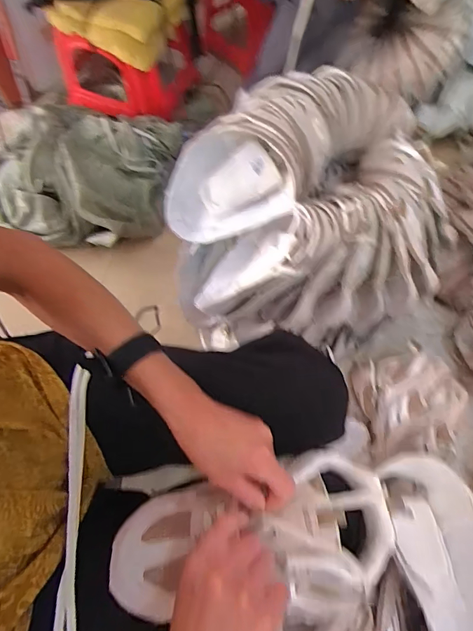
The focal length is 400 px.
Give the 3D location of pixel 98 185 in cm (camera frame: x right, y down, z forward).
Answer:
(-32.8, -31.0, 92.5)

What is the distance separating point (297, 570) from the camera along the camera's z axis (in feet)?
1.11

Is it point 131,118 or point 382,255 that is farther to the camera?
point 131,118

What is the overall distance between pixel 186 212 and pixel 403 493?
0.59m

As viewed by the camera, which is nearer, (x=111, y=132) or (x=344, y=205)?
(x=344, y=205)

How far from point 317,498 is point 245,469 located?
0.07m

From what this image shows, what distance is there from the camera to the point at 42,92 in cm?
108.9

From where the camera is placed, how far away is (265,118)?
0.60 m

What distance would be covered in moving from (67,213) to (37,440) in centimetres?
58.9

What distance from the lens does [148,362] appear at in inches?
13.60

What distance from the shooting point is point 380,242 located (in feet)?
2.08

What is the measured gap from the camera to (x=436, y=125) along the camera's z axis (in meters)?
1.02

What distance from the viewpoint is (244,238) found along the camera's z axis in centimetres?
73.1

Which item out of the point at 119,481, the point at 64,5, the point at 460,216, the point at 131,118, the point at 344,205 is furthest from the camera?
the point at 131,118

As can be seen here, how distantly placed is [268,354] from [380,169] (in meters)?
0.43

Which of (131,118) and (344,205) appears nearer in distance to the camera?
(344,205)

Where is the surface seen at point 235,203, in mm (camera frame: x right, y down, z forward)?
(-3, -195, 676)

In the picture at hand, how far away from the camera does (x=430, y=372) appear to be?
66.2cm

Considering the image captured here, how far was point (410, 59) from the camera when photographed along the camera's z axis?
780 millimetres

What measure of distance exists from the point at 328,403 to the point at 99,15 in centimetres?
92.4

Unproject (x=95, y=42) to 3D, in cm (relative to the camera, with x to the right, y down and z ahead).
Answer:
(-31.3, -60.6, 84.7)

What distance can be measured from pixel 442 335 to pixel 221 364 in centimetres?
59.8

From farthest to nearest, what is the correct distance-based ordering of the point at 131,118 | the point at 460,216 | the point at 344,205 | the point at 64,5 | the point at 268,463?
the point at 131,118, the point at 64,5, the point at 460,216, the point at 344,205, the point at 268,463
